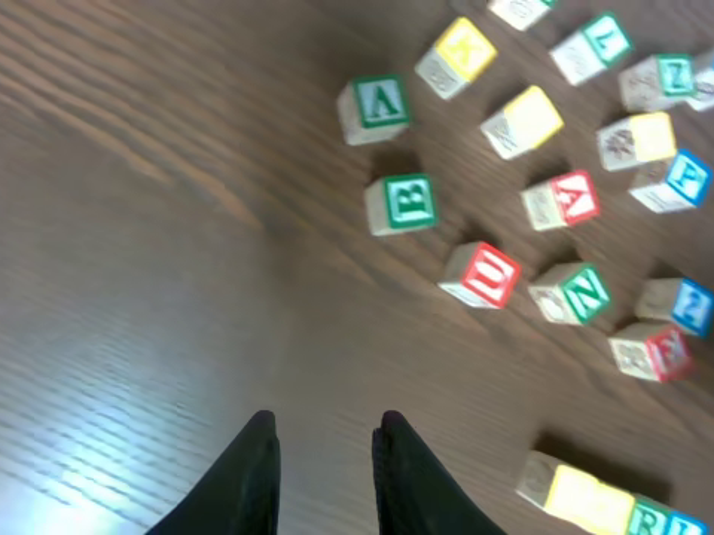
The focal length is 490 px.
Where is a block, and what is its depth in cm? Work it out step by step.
Pixel: (463, 52)
Edge pixels: (437, 41), (475, 79)
Span in pixels = sqrt((475 - 437)^2 + (79 - 41)^2) = 54 px
Physical span: about 3.2 cm
Distance from the camera = focal length * physical span / span in pixels = 490 * 3.2 / 54 = 29.0 cm
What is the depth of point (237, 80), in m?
0.288
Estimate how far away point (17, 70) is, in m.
0.260
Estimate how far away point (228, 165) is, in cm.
28.4
